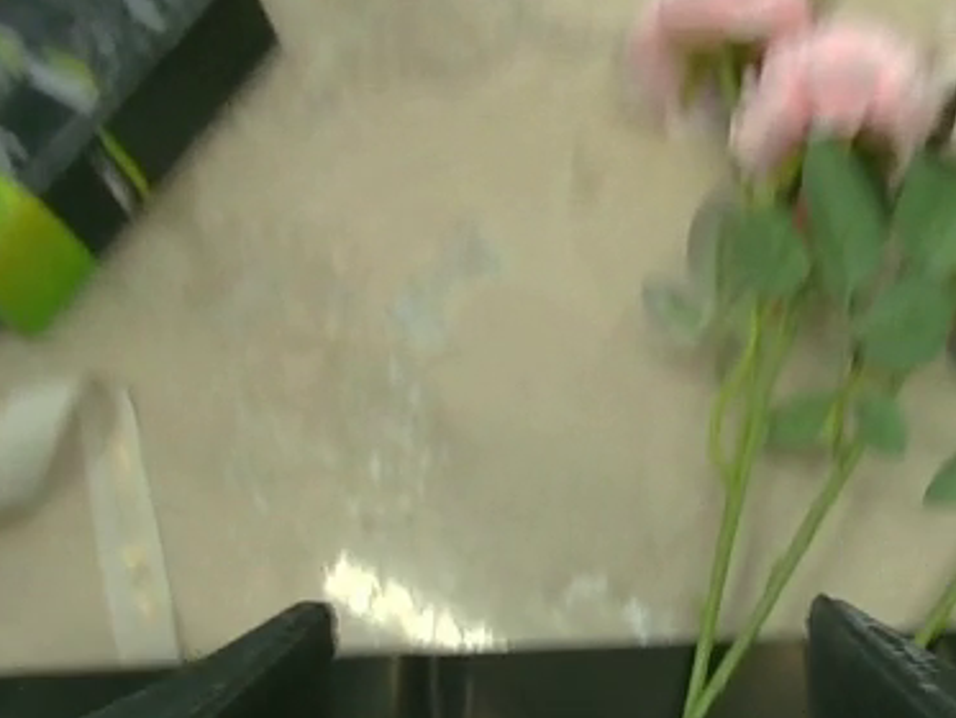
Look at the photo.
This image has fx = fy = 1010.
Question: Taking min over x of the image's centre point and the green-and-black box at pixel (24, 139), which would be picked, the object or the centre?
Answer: the object

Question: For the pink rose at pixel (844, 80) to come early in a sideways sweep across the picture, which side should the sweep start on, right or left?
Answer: right

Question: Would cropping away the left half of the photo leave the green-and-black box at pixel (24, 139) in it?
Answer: no

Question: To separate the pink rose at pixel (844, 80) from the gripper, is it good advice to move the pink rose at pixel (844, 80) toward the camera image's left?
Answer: no

